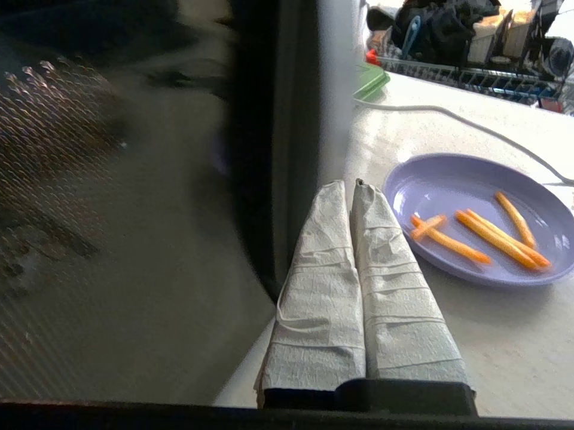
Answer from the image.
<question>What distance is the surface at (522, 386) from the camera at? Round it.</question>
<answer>25 cm from the camera.</answer>
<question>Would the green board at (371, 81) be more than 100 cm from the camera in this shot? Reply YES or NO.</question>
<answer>NO.</answer>
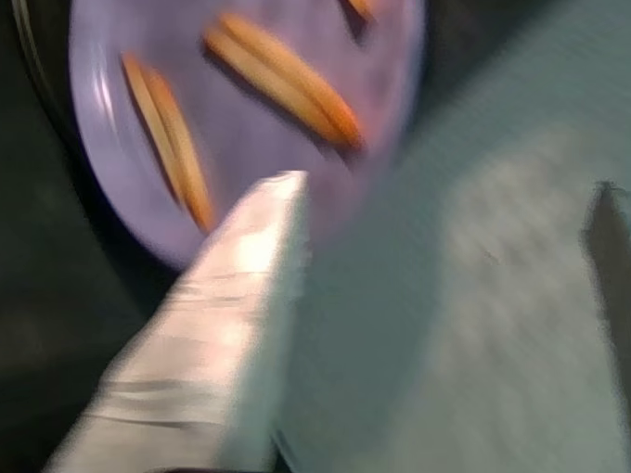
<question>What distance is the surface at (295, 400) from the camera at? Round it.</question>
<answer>35 cm from the camera.</answer>
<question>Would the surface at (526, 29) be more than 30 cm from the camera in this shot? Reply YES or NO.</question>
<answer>NO.</answer>
